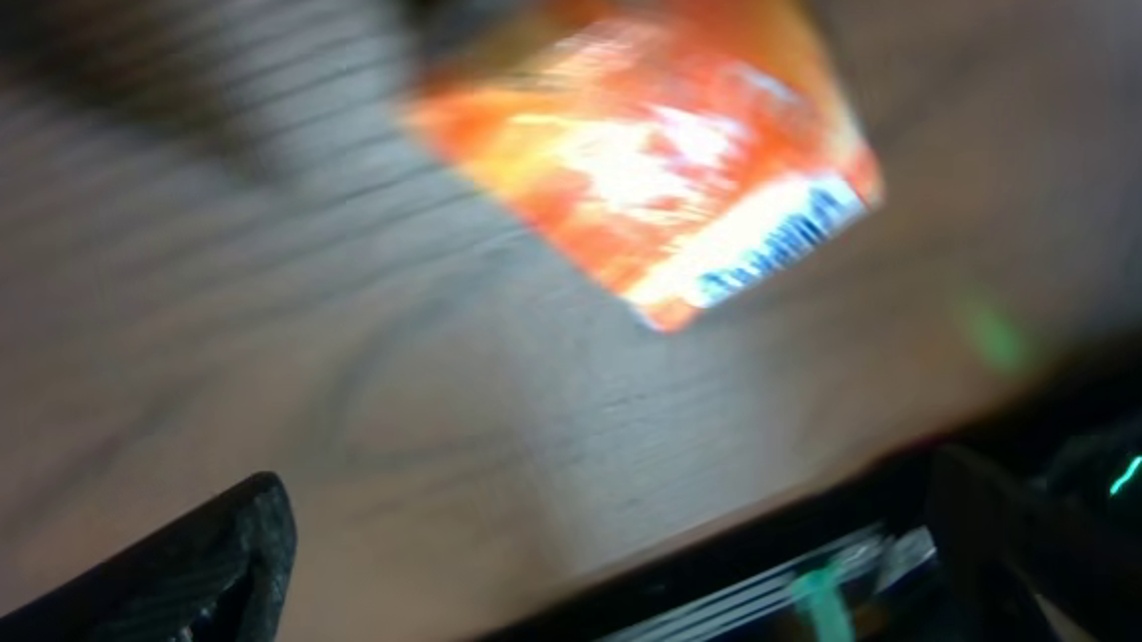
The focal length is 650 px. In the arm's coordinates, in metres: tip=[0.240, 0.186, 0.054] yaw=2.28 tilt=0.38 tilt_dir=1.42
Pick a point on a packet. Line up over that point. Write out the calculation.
Packet: at (637, 112)
Spot straight below the gripper: (520, 248)
Error right in the picture: about 0.017 m
Error up in the picture: about 0.044 m
Picture right, in the arm's axes = (cos(yaw), sin(yaw)) = (cos(2.28), sin(2.28)) = (-0.651, 0.759)
Picture up, in the arm's axes = (-sin(yaw), cos(yaw)) = (-0.759, -0.651)
Move = error right * picture right + error up * picture up = 0.017 * (-0.651, 0.759) + 0.044 * (-0.759, -0.651) = (-0.044, -0.016) m
Goal = tip + move = (0.240, 0.186) + (-0.044, -0.016) = (0.196, 0.170) m
Length of the move = sqrt((-0.044)^2 + (-0.016)^2) = 0.047 m
Lined up to begin with (within 0.02 m)? 0.047 >= 0.02, so no
